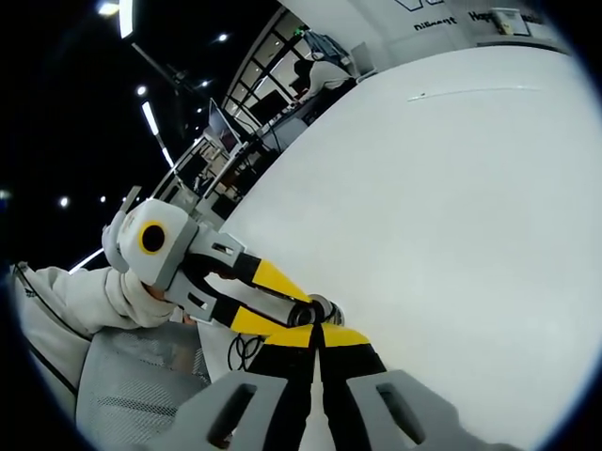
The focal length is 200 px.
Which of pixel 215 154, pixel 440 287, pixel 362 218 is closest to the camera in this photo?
pixel 440 287

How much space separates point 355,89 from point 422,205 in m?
0.834

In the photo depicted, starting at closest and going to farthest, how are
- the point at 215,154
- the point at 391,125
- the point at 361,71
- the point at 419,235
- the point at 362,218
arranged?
the point at 419,235 → the point at 362,218 → the point at 391,125 → the point at 361,71 → the point at 215,154

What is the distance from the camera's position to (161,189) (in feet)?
14.957

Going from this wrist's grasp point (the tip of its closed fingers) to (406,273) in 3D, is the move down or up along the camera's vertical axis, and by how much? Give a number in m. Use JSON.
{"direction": "up", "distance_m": 0.032}

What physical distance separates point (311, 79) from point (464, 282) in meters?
2.160

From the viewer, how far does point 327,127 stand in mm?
518

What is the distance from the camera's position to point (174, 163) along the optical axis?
4.510 meters

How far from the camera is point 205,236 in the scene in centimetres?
16.9

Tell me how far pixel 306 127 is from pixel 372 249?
2.116m

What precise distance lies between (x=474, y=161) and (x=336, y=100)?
6.789 feet

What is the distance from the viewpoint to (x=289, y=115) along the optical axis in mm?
1968

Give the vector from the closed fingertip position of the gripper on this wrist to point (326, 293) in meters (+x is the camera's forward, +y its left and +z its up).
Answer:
(0.036, -0.010, 0.009)

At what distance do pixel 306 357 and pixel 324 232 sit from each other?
0.158m

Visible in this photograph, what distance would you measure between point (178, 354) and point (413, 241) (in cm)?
35.0

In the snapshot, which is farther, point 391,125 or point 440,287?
point 391,125

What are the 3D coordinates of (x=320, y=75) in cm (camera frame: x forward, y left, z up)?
(155.6, -10.0, 156.4)

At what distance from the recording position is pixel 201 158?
318.5 centimetres

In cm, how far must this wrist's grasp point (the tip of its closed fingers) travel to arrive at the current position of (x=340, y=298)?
3.3

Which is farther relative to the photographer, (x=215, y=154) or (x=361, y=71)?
(x=215, y=154)

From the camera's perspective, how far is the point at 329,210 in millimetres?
238

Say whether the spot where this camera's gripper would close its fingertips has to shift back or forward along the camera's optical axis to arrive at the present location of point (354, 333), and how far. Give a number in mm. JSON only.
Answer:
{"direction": "back", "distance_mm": 33}

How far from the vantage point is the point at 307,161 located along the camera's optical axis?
41.8cm

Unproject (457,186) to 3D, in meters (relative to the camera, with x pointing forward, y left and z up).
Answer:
(0.133, -0.125, 0.038)

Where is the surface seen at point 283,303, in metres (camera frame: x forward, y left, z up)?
(0.188, 0.027, -0.073)

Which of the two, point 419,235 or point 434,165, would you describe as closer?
point 419,235

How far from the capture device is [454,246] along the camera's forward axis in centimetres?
11.0
